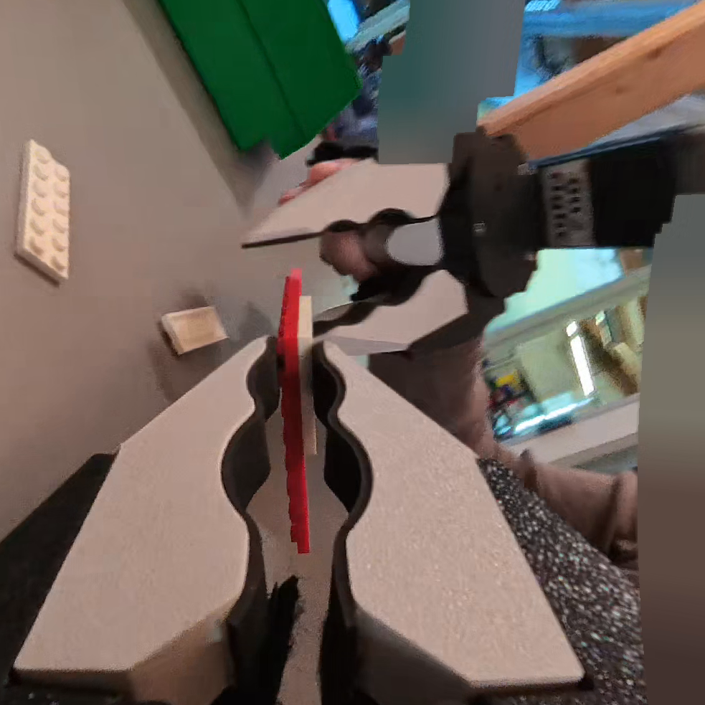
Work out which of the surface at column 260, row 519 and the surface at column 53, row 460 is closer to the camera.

the surface at column 53, row 460

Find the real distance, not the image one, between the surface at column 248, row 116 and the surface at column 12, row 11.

24.1cm

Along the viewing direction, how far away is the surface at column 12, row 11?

20.9cm

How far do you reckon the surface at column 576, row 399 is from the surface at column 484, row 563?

511.4cm

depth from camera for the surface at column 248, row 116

44.1cm

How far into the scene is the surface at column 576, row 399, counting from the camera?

486.2cm

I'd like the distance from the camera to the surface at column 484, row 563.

7.7cm

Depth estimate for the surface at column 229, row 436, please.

9.7cm

